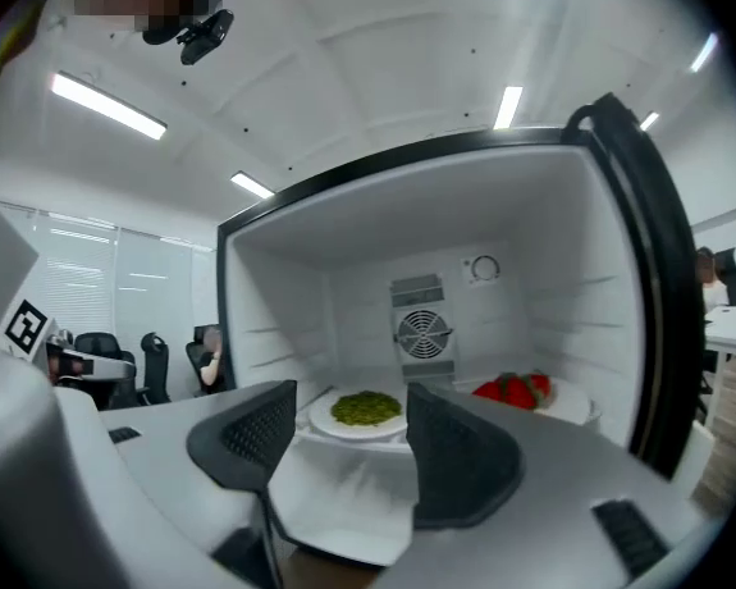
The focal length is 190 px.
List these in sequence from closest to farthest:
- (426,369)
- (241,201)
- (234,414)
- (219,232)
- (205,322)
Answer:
(234,414) → (219,232) → (426,369) → (205,322) → (241,201)

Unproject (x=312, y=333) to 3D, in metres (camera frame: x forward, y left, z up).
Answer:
(0.316, 0.093, -0.067)

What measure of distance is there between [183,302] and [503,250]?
326.8 centimetres

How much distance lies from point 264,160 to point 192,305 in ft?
8.173

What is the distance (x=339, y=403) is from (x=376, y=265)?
0.778ft

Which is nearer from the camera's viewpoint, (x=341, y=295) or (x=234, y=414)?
(x=234, y=414)

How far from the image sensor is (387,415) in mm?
207

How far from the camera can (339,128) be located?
2.334 meters

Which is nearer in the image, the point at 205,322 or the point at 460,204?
the point at 460,204

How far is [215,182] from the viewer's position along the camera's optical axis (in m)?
2.467

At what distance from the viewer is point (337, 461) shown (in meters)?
0.296

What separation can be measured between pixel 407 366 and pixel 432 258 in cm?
19.5

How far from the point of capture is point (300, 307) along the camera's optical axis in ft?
0.960

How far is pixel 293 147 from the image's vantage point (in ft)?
8.251

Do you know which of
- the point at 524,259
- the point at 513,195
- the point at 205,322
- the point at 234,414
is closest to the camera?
the point at 234,414

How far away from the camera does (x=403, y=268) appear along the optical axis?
338 mm

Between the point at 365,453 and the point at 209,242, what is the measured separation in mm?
3584

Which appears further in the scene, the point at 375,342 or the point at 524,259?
the point at 375,342

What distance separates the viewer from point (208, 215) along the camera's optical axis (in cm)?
250.6

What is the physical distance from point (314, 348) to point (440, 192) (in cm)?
28.7

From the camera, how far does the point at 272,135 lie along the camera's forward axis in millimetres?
2152

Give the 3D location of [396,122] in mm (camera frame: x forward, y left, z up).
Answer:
(2309, -463, 2584)

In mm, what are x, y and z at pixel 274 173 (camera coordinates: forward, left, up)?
(2806, 1613, 2123)
